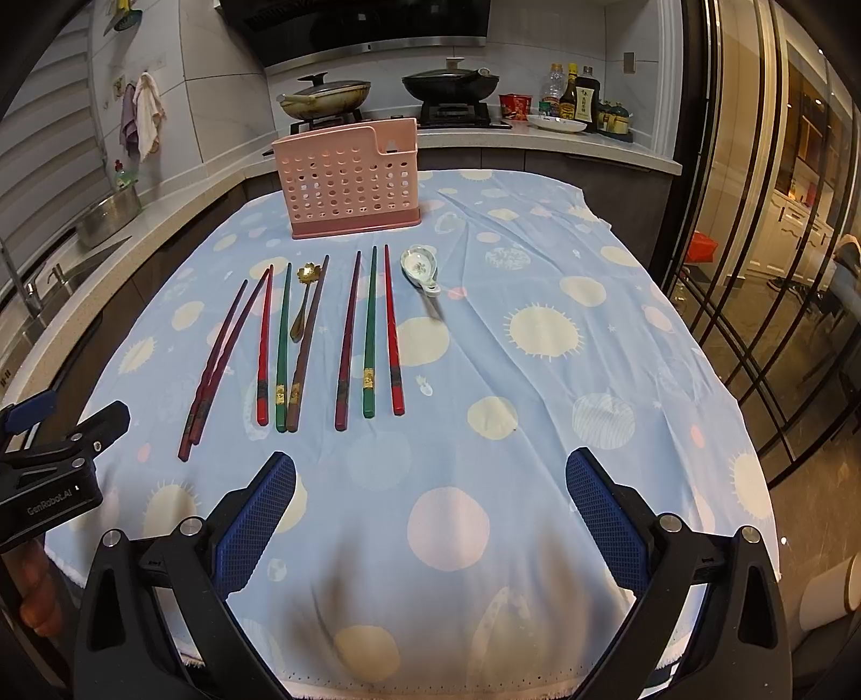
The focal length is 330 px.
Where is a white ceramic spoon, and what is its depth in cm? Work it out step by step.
Pixel: (423, 270)
Endpoints: (404, 275), (438, 269)
Size in the image = √((438 - 404)² + (275 - 269)²) = 35 px
Real size ≈ 3.6 cm
Distance = focal length · real size / size in the image = 330 · 3.6 / 35 = 33.9 cm
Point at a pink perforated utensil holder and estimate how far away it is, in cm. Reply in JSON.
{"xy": [350, 181], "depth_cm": 36.5}
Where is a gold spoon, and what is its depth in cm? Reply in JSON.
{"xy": [302, 302], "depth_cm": 31.2}
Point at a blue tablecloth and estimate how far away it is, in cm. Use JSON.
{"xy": [538, 377], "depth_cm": 23.6}
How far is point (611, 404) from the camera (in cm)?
21.5
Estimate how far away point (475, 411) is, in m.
0.22
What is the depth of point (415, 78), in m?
0.75
